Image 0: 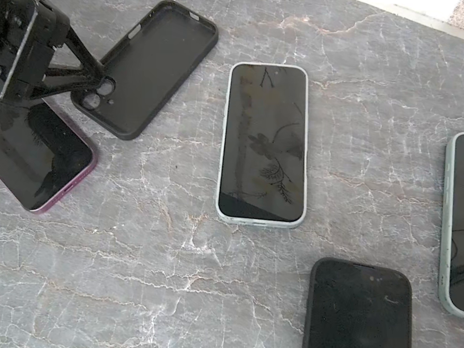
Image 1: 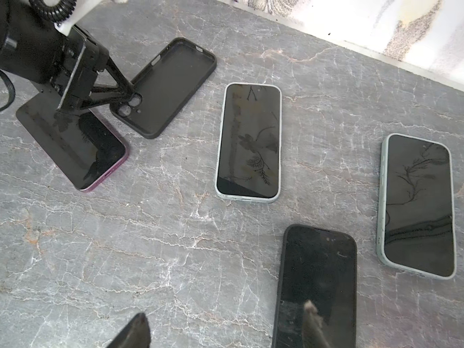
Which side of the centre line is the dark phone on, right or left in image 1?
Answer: left
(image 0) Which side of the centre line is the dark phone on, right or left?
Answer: left
